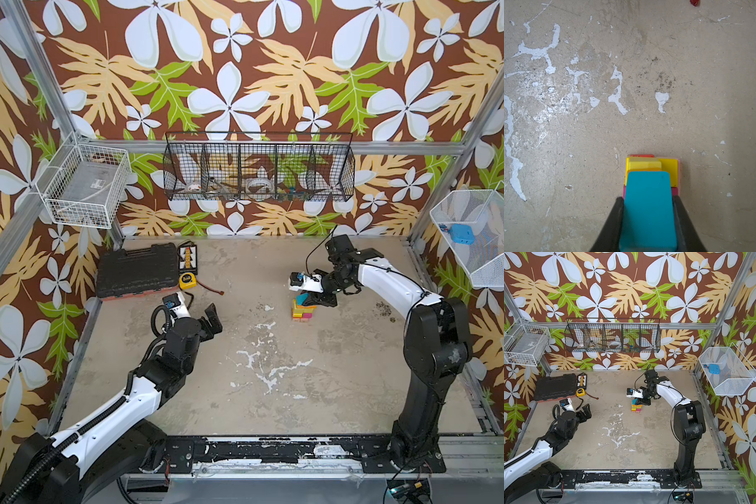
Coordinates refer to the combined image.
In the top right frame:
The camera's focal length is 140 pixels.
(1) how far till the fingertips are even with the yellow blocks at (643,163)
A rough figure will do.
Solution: Estimated 4 centimeters.
